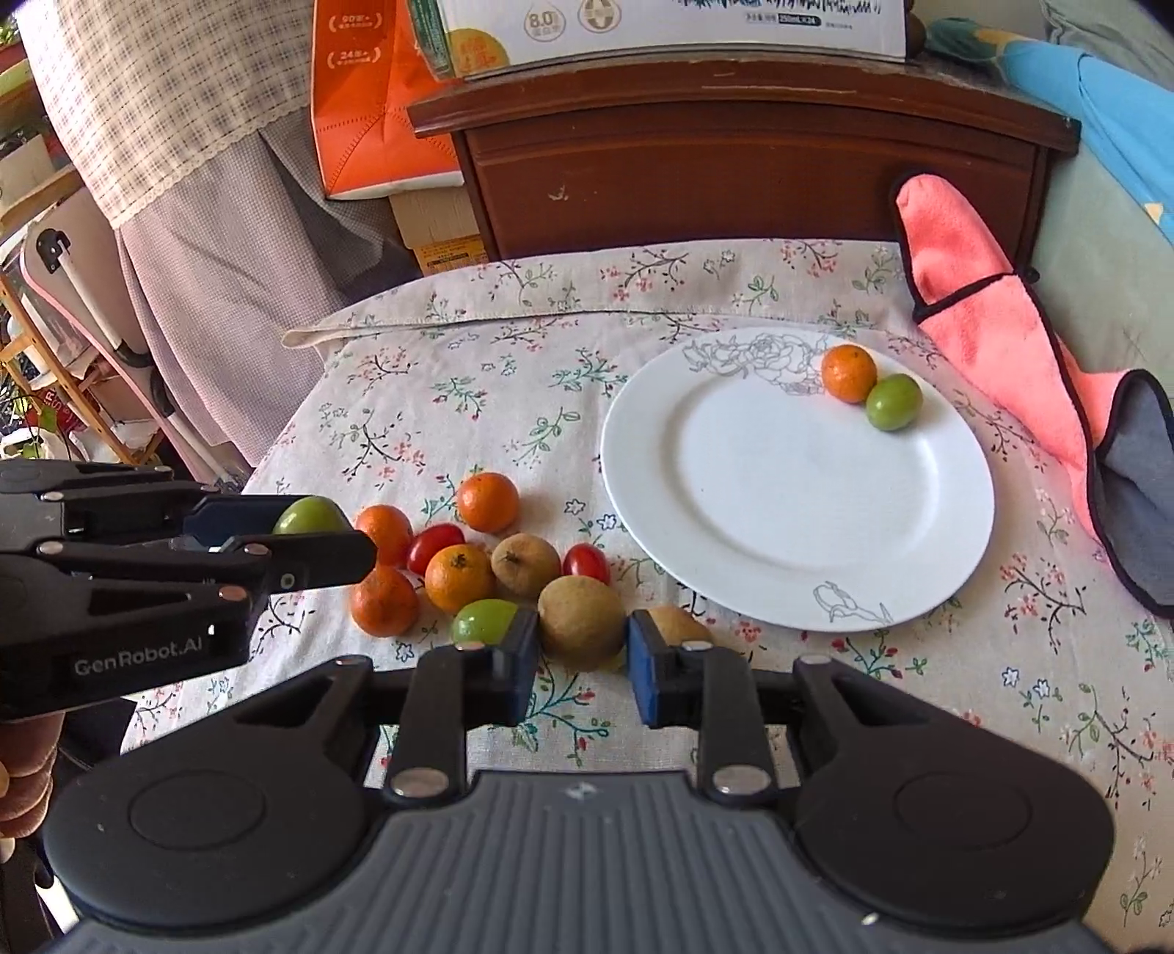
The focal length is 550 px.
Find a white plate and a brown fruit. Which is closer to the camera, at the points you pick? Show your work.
White plate: pixel (760, 488), depth ≈ 25.4 cm
Brown fruit: pixel (523, 561), depth ≈ 22.7 cm
Compare the depths: 22.7 < 25.4
Answer: brown fruit
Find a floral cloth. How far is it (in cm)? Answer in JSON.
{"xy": [503, 365], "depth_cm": 35.9}
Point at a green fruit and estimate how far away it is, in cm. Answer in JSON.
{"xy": [894, 402], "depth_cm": 25.1}
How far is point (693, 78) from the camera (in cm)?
26.4
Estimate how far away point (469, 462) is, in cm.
30.5
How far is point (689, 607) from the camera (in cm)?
22.4
